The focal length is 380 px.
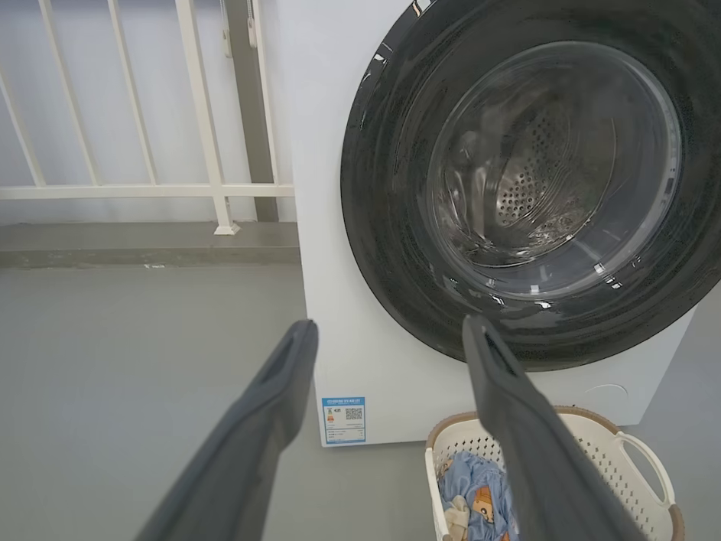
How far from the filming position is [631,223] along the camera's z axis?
448 millimetres

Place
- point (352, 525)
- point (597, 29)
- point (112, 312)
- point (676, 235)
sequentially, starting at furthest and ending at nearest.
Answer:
point (112, 312) → point (352, 525) → point (676, 235) → point (597, 29)

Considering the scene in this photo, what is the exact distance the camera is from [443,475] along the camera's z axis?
52.1cm

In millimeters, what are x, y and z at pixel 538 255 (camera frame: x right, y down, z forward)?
(245, -21, 506)

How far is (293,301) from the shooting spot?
3.428 ft

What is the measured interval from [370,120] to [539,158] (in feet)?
0.726

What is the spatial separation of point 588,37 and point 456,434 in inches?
19.53

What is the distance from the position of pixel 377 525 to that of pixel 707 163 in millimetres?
598

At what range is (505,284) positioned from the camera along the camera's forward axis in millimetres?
502

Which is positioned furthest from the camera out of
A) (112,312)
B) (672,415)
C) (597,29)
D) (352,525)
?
(112,312)

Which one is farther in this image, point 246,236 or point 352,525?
point 246,236

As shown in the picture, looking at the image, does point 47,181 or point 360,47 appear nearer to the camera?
point 360,47

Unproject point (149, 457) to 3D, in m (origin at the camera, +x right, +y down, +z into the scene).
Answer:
(-0.338, 0.301, 0.649)

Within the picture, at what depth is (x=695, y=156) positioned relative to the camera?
35.5 cm

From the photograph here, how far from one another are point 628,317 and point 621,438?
173 mm

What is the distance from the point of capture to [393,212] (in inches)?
16.12

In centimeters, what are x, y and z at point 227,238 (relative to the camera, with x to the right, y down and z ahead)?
(-41.3, -10.2, 124.3)

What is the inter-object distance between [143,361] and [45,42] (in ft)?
2.840

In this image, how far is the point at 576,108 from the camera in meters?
0.396

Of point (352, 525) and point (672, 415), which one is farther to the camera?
point (672, 415)

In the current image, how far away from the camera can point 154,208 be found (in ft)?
4.369

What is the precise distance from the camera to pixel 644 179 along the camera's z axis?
429 millimetres

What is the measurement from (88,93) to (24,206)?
519 millimetres
